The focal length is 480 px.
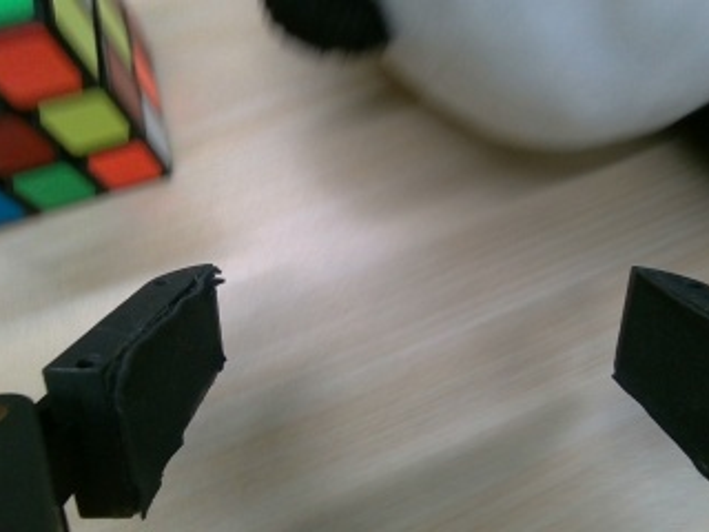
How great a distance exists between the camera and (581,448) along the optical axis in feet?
0.35

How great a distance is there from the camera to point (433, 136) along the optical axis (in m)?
0.14

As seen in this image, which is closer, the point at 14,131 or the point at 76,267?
the point at 14,131

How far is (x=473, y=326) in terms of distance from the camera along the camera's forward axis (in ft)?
0.39

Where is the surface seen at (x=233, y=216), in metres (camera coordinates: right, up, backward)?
(-0.033, 0.014, -0.135)

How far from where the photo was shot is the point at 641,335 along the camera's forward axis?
3.20 inches

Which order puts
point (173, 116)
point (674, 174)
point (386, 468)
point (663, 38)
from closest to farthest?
1. point (663, 38)
2. point (386, 468)
3. point (674, 174)
4. point (173, 116)

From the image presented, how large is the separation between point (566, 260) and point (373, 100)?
7.3 centimetres

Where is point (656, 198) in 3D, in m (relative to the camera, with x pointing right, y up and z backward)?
(0.083, 0.018, -0.127)

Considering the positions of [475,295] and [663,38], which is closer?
[663,38]

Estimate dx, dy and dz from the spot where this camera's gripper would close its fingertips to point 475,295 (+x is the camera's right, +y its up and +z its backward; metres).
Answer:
(0.016, 0.000, -0.008)

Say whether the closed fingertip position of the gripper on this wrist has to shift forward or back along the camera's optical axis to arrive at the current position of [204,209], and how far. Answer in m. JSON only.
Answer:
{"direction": "forward", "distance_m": 0.023}

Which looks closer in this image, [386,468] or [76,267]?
[386,468]

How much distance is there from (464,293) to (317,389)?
0.142 ft

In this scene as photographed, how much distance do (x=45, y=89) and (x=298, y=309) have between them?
2.89 inches

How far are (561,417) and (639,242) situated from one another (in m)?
0.05

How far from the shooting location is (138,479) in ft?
0.21

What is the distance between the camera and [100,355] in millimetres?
64

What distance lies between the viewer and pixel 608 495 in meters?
0.10

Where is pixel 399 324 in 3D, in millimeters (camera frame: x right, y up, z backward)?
(11, -15, -119)

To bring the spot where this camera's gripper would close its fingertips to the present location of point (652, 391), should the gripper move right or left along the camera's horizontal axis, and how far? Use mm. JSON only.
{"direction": "right", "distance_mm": 36}

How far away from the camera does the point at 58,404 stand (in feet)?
0.20

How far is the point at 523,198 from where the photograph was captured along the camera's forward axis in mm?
130

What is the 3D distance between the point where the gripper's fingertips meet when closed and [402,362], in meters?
0.02

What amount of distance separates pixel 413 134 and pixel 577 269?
5.9 cm

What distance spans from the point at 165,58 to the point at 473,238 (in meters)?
0.12

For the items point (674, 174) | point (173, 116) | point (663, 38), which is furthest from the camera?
point (173, 116)
